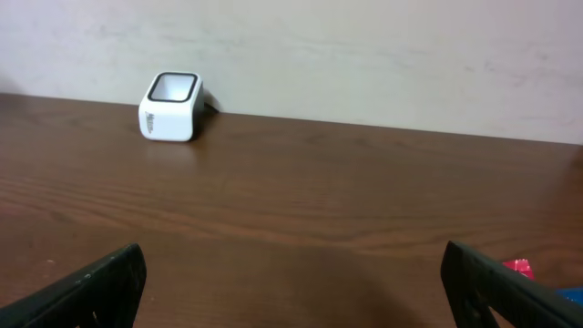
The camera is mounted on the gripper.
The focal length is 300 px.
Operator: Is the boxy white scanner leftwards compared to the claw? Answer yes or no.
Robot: yes
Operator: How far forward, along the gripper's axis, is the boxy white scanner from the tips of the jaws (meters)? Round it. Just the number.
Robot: 0.40
